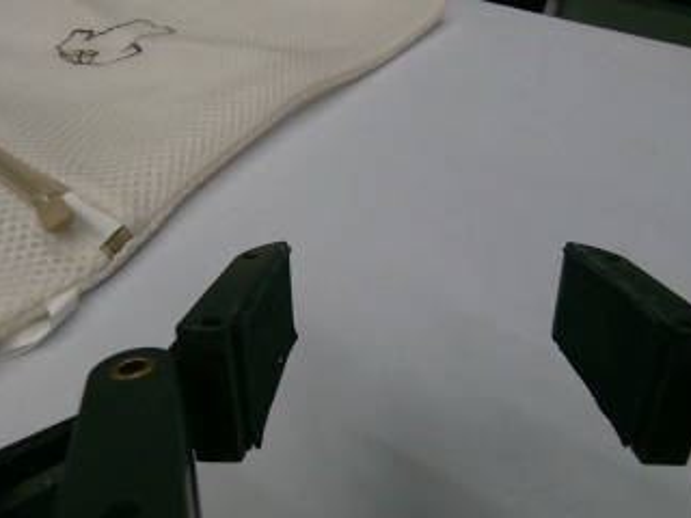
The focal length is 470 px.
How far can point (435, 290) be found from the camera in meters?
0.187

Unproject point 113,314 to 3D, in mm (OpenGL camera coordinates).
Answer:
(-85, -20, -179)

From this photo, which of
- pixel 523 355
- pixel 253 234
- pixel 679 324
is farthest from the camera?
pixel 253 234

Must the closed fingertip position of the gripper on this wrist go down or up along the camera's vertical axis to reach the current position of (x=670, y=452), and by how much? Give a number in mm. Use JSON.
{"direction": "down", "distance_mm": 24}

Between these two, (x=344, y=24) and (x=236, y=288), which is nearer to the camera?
(x=236, y=288)

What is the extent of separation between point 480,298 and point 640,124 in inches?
7.40

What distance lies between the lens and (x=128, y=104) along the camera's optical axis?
26.8 centimetres

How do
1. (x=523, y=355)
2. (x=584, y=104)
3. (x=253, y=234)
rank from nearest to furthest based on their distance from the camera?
(x=523, y=355), (x=253, y=234), (x=584, y=104)

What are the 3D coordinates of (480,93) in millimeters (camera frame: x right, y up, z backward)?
(87, 106, -294)

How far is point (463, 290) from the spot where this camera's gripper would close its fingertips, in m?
0.082

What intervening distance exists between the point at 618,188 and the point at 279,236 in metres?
0.175

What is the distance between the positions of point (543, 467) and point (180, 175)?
0.190 metres

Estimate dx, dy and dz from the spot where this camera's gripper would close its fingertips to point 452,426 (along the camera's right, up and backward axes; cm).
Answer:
(1.7, -4.8, -3.8)

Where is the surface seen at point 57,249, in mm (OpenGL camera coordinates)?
(-111, 4, -190)

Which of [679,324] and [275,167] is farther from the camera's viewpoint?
[275,167]

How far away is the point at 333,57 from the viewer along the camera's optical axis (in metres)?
0.308

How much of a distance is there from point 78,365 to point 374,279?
0.108 meters

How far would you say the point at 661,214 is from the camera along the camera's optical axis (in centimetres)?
22.0

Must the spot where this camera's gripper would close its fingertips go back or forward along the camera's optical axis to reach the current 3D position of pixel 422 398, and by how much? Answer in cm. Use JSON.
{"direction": "forward", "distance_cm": 4.5}

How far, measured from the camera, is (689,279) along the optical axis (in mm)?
193

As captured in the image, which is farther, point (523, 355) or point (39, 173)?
point (39, 173)

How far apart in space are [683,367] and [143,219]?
0.197 m

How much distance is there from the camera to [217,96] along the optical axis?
0.269 metres

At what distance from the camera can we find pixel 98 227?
0.197m

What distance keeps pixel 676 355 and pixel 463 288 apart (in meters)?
0.122

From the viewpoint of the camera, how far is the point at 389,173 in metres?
0.236

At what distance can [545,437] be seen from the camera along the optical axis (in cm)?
14.7
